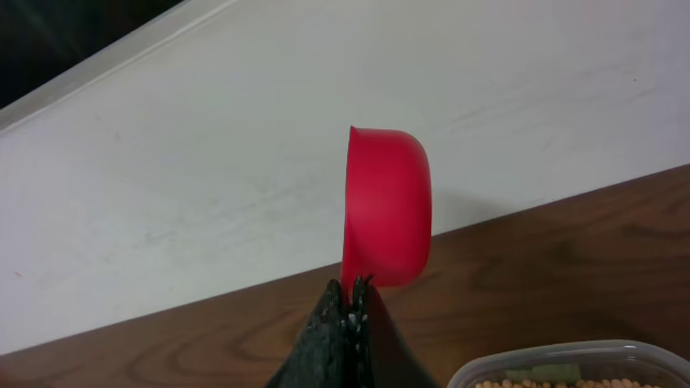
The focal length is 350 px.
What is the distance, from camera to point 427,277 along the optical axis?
1.439 ft

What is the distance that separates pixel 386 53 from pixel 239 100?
17.0 centimetres

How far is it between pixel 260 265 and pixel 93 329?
1.316 feet

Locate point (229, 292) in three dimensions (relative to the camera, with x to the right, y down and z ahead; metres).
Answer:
(-0.188, 0.168, 0.583)

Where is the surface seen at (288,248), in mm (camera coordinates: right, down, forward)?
(-79, 83, 518)

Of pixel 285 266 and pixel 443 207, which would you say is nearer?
pixel 443 207

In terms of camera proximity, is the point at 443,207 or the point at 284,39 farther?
the point at 443,207

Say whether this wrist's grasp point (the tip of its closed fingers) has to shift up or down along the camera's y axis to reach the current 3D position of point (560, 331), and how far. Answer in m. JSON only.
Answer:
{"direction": "down", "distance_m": 0.096}

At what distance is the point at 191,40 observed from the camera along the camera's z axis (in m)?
0.363

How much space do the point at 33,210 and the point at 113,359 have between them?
0.270 meters

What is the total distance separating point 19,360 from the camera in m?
0.699

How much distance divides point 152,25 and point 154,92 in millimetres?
72

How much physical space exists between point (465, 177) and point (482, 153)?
0.120ft

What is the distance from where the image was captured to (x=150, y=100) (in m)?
0.400

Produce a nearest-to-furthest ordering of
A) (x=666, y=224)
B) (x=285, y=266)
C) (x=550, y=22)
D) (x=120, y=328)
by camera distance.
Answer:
(x=550, y=22) < (x=666, y=224) < (x=285, y=266) < (x=120, y=328)

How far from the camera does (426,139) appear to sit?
41.0 cm

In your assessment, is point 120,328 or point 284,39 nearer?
point 284,39

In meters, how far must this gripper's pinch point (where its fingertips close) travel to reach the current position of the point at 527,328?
0.321

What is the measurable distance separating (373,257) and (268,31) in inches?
12.78

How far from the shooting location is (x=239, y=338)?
492 millimetres

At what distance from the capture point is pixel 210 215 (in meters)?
0.490

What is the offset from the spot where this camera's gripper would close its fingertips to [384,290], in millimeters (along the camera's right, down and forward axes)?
(55, 92, 356)

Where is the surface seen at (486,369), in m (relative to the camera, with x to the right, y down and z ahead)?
(0.109, 0.133, 0.261)

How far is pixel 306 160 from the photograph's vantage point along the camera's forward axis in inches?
17.06

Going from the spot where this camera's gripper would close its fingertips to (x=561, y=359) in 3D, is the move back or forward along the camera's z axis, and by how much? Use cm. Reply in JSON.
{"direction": "forward", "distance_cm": 15.1}

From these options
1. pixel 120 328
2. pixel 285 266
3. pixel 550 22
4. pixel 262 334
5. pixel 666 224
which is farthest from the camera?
pixel 120 328

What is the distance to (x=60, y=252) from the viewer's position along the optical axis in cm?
55.0
